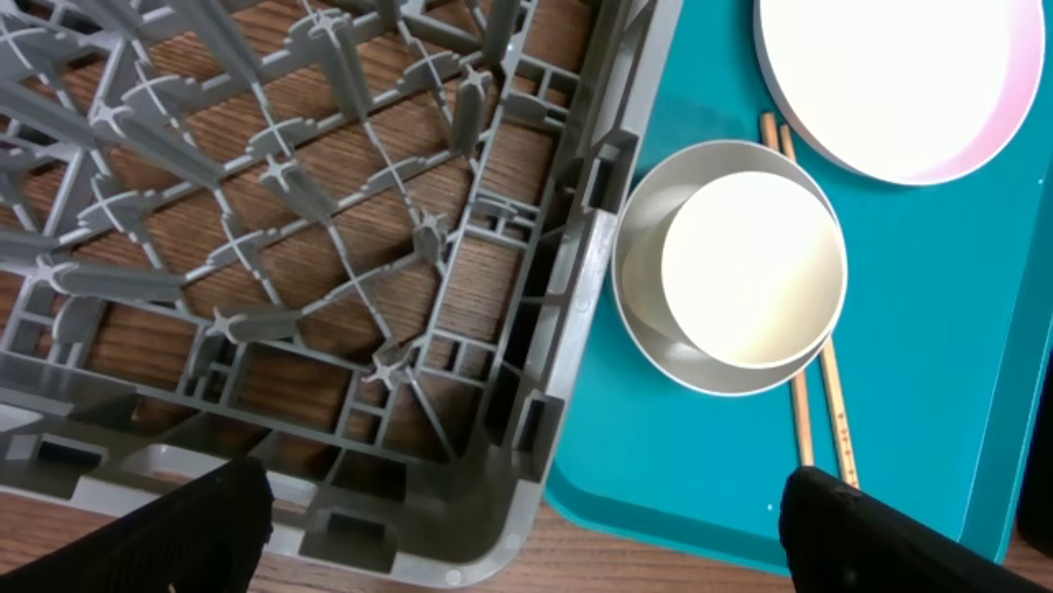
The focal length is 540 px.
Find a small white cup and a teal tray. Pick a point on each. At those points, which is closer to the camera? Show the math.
Small white cup: at (736, 266), depth ~ 20.8 cm
Teal tray: at (675, 463), depth ~ 29.2 cm
Comparison: 20.8 < 29.2
Closer: small white cup
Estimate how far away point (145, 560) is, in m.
0.065
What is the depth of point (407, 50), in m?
0.272
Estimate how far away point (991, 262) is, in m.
0.332
